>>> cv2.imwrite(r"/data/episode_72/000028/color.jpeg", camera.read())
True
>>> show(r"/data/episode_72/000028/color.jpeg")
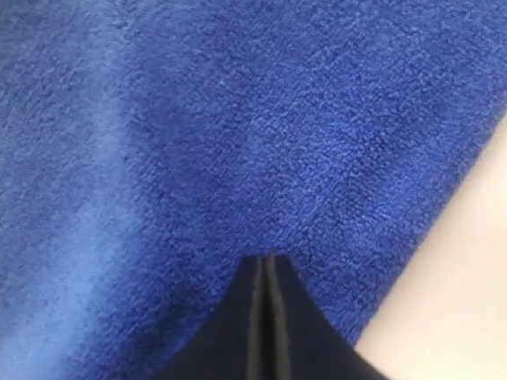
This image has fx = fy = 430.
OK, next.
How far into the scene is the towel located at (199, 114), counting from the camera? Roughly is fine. 4 inches
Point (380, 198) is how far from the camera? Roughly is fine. 5 inches
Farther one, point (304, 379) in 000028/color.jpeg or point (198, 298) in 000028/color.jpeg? Point (198, 298) in 000028/color.jpeg
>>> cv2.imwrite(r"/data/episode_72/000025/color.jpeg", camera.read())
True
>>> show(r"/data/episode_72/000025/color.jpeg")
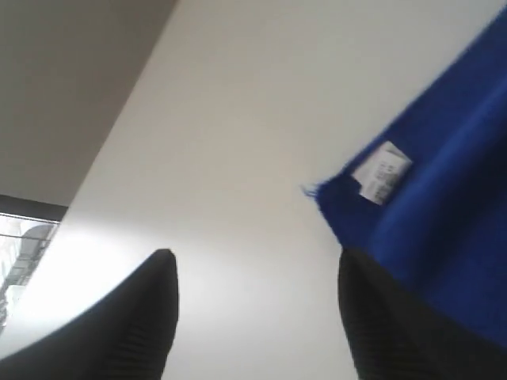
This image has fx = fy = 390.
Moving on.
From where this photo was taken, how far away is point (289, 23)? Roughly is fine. 11 inches
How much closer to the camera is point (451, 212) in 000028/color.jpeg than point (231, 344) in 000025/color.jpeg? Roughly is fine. 4 inches
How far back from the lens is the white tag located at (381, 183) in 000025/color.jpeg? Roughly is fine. 8 inches
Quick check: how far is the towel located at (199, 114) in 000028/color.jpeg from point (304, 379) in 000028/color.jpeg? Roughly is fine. 3 inches
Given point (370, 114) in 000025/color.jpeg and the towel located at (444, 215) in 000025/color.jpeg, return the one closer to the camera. The towel located at (444, 215) in 000025/color.jpeg
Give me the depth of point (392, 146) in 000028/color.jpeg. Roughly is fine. 5 inches
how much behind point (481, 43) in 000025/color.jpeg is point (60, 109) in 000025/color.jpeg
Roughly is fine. 17 inches
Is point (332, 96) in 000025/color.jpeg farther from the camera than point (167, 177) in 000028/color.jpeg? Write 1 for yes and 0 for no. 1
